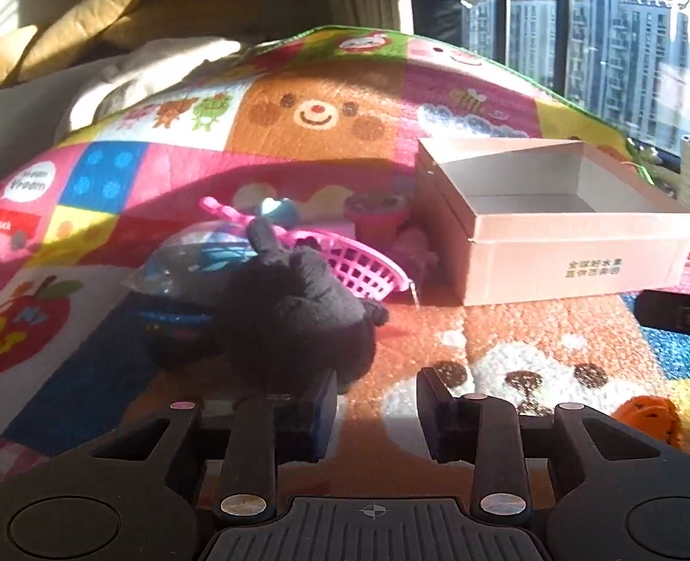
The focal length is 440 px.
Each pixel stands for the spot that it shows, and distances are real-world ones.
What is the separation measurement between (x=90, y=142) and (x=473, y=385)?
53.0 centimetres

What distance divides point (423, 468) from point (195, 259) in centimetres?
19.8

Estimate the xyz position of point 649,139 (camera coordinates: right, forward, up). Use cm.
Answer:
(178.7, 205.2, 82.9)

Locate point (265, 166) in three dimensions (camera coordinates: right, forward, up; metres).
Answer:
(-0.090, 0.477, 0.126)

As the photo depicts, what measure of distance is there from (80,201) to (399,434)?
0.446 meters

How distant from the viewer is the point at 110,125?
50.4cm

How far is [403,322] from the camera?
284 mm

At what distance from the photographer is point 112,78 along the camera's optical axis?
2.549 ft

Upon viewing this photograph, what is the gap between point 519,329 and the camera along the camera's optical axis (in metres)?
0.272

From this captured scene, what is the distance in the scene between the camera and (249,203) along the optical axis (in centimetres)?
45.7

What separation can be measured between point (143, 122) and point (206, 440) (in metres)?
0.519

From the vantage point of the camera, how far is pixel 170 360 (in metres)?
0.250

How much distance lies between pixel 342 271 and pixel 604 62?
9.275 feet

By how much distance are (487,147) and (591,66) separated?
2619 millimetres

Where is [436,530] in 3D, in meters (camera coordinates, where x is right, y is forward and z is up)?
(0.013, 0.055, -0.036)

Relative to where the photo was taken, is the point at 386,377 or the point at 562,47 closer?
the point at 386,377

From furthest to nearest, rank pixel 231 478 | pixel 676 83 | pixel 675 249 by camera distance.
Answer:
pixel 676 83, pixel 675 249, pixel 231 478

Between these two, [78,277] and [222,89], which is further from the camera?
[222,89]

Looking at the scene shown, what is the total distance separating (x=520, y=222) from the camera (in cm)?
26.6

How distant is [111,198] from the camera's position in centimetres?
45.1

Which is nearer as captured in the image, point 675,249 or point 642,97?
point 675,249

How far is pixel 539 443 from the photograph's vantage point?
90mm

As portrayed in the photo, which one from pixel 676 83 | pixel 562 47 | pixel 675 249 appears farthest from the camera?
pixel 562 47
